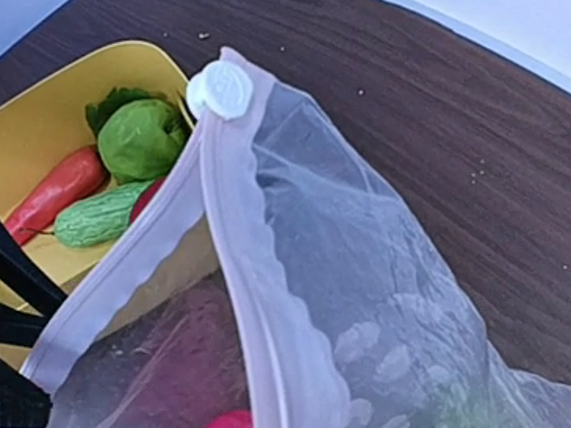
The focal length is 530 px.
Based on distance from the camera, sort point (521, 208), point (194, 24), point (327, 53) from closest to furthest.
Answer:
point (521, 208) → point (327, 53) → point (194, 24)

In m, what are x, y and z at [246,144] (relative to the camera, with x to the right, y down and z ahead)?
(-0.009, -0.017, 0.126)

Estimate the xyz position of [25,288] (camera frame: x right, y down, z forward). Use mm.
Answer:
(-85, 24, 158)

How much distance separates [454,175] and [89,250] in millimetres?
332

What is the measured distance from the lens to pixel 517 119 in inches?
18.20

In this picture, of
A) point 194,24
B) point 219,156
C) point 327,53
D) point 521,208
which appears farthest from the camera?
point 194,24

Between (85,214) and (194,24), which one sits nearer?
(85,214)

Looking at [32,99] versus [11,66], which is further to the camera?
[11,66]

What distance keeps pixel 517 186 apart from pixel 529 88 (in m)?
0.121

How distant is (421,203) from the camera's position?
435 millimetres

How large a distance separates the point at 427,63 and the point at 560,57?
14.1cm

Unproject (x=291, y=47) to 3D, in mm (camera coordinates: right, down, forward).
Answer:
(8, -181, 559)

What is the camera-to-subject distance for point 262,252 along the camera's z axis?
0.105 metres

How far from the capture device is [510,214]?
1.361ft

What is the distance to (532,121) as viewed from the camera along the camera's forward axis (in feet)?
1.505

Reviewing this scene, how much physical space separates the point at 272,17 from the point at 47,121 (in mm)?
285

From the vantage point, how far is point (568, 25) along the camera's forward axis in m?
0.445

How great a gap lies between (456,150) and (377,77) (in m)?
0.116

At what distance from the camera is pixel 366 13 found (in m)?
0.568

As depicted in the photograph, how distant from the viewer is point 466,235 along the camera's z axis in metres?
0.413

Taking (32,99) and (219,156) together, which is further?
(32,99)

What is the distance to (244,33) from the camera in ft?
1.922

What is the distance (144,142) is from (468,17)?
0.370m
